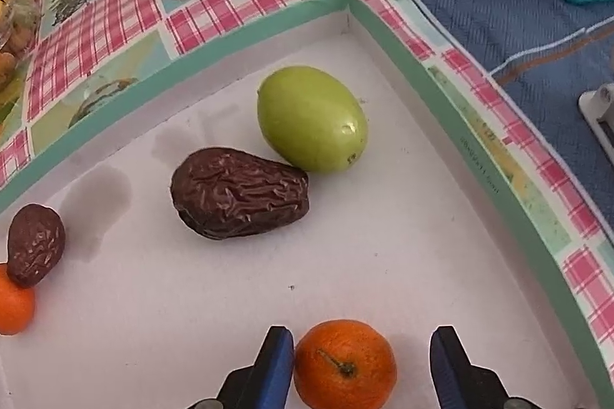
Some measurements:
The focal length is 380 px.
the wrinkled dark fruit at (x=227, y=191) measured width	33 millimeters
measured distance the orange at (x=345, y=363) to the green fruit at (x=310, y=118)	86 millimeters
